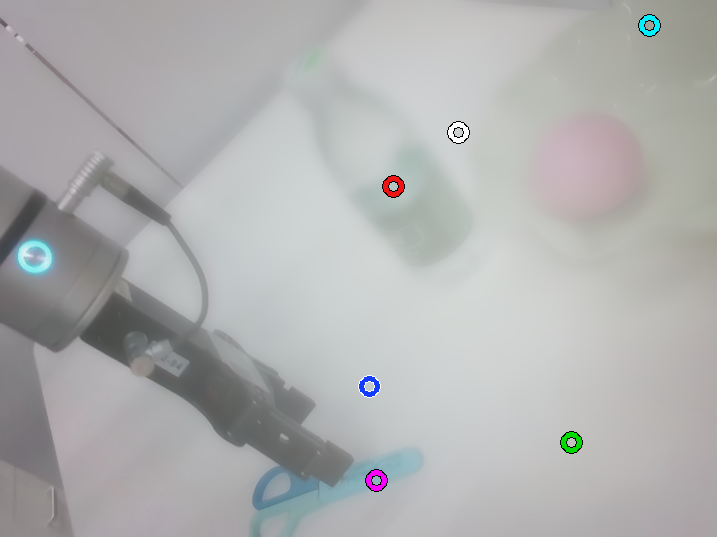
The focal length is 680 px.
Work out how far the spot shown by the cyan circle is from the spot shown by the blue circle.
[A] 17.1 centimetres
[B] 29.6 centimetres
B
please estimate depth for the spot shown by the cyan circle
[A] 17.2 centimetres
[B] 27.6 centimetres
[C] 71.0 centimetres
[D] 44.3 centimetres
D
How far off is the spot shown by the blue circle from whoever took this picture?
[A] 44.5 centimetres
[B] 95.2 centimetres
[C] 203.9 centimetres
A
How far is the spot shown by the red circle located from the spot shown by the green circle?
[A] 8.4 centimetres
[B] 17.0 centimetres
B
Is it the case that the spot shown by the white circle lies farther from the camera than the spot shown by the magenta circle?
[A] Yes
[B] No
A
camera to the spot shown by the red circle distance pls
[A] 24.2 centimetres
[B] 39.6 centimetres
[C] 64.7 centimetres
B
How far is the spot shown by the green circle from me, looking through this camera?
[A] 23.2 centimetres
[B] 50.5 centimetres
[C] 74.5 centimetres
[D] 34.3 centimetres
D
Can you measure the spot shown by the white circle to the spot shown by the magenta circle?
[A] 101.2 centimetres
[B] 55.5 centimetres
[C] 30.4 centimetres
C
